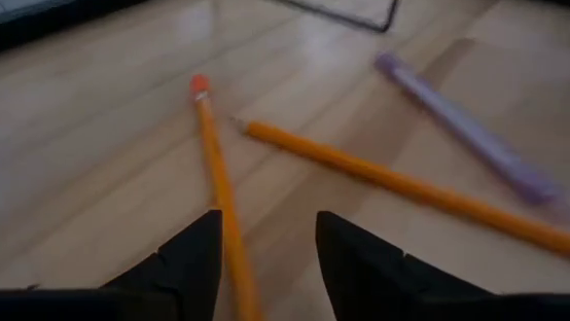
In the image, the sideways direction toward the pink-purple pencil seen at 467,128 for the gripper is right.
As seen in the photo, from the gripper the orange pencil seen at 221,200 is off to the left.
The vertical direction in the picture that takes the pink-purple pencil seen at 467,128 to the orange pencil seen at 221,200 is down.
